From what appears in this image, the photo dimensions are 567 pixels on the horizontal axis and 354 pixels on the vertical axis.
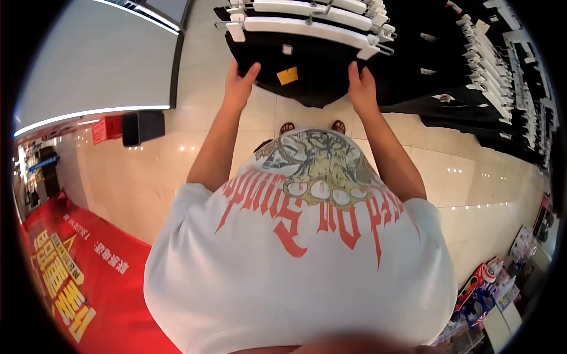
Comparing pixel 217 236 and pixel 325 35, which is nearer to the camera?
pixel 217 236

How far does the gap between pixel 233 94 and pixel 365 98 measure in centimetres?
28.4

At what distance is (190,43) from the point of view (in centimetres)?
156.2

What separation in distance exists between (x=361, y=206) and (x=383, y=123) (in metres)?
0.23

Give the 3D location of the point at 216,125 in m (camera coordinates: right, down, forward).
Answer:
(-0.160, -0.104, 0.368)

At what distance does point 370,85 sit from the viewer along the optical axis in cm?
32.7

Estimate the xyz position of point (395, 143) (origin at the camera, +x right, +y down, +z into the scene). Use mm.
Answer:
(225, -61, 329)

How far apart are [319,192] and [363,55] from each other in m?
0.26

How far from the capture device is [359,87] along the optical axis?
0.33m

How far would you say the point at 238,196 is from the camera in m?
0.21

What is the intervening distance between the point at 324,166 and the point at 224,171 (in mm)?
252

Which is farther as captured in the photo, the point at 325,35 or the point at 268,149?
the point at 268,149

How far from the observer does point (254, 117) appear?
4.501 ft

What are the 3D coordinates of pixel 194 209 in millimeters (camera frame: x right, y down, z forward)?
(-125, 49, 214)

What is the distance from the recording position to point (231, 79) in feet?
1.16

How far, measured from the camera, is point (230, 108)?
1.215ft

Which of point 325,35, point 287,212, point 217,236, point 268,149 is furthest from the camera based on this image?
point 268,149

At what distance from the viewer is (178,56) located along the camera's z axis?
1179 mm

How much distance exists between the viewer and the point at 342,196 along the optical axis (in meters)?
0.22

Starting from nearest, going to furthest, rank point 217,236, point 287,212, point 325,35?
1. point 217,236
2. point 287,212
3. point 325,35

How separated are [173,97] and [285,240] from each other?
175.6 centimetres

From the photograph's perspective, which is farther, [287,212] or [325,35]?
[325,35]

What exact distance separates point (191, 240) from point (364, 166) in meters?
0.31
